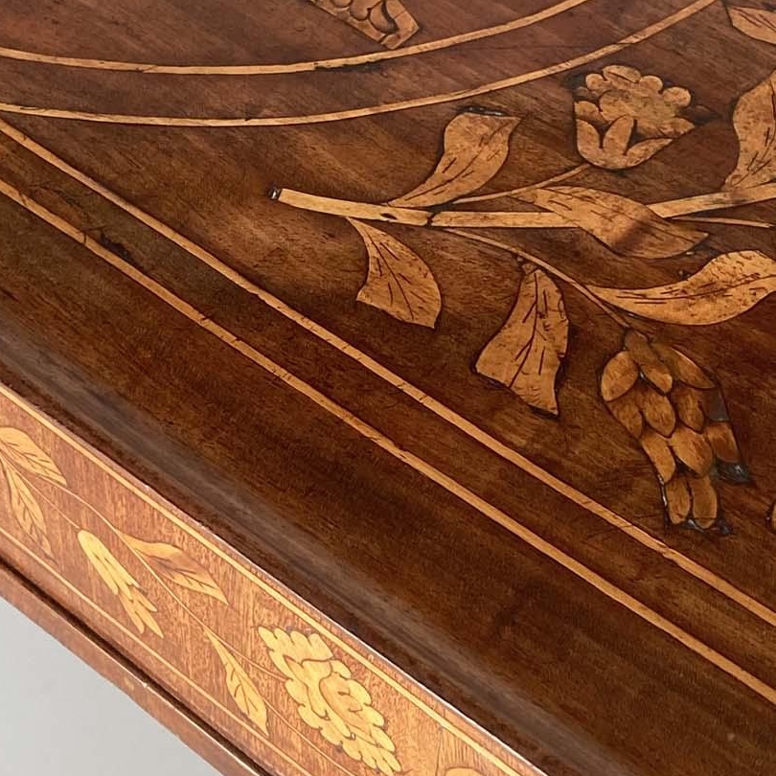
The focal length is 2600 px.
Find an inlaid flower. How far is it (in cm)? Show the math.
Location: (330, 698)
Opposite edges: (273, 629), (394, 772)
Size in pixels = sqrt((394 - 273)**2 + (772 - 629)**2) = 187 px
Real size ~ 4.3 cm
Depth = focal length * real size / size in pixels = 2600 * 4.3 / 187 = 59.8 cm
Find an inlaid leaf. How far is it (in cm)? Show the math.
Location: (618, 221)
Opposite edges: (526, 192), (693, 247)
Size in pixels = sqrt((693 - 526)**2 + (247 - 192)**2) = 176 px
Real size ~ 4.2 cm
Depth = focal length * real size / size in pixels = 2600 * 4.2 / 176 = 62.0 cm
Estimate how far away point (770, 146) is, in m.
0.639
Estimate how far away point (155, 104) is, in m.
0.648
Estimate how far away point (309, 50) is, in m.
0.657
